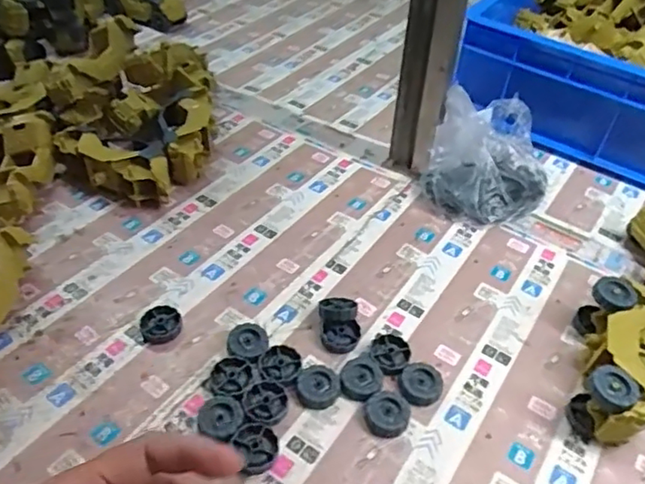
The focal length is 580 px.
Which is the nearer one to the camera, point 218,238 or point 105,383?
point 105,383

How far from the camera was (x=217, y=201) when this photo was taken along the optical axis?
2.405 ft

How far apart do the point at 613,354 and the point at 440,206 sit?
26.8 cm

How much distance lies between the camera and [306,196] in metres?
0.742

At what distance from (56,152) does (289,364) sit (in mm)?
440

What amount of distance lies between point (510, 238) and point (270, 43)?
648 mm

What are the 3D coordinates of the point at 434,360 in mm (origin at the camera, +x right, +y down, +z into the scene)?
(107, 113, 557)

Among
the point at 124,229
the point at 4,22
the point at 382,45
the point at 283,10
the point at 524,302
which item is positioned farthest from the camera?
the point at 283,10

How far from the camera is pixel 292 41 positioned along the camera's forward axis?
112.2 cm

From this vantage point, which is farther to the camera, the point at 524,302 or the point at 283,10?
the point at 283,10

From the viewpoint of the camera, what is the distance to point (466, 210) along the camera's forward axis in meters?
0.698

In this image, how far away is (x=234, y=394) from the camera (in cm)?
50.9

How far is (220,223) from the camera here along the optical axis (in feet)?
2.271

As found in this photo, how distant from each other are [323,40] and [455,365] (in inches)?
30.43

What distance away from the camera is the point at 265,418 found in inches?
19.46

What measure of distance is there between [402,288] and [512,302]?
117 millimetres

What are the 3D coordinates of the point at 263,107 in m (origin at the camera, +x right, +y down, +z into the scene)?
(-0.092, -0.211, 0.911)

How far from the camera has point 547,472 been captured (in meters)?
0.486

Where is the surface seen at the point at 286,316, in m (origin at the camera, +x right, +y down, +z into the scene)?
(-0.036, 0.075, 0.589)

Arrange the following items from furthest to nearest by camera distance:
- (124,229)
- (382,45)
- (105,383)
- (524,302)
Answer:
(382,45) > (124,229) > (524,302) > (105,383)

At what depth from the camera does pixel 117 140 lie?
2.617 feet

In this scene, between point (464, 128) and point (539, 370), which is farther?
point (464, 128)

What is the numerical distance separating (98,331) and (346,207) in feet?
1.040
